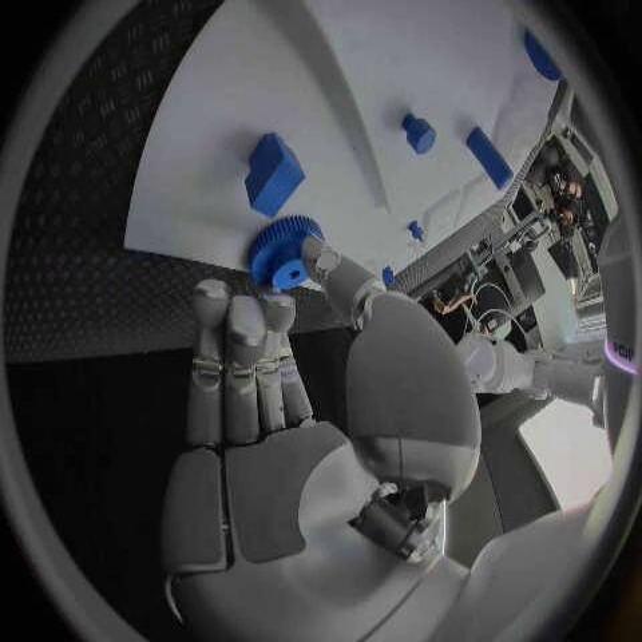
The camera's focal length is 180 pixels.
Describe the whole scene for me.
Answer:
A grey robotic hand reaches toward a pale surface with several blue parts scattered on it. Its fingertips are close to a blue toothed part near the edge of the surface. Dark textured material is on the left, and mechanical equipment with wires is on the right.
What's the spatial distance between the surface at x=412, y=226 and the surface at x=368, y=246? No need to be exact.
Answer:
2 inches
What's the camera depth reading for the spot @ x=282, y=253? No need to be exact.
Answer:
5 inches
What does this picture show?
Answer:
It shows a grey robot hand with its fingers near a blue toothed part, with other blue pieces lying on a pale surface.
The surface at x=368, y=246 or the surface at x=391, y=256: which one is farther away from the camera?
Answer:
the surface at x=391, y=256
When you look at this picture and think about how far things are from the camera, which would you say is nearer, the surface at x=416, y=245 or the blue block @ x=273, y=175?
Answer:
the blue block @ x=273, y=175
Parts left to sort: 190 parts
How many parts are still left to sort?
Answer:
190 parts
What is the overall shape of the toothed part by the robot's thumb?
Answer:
Round, like a disc
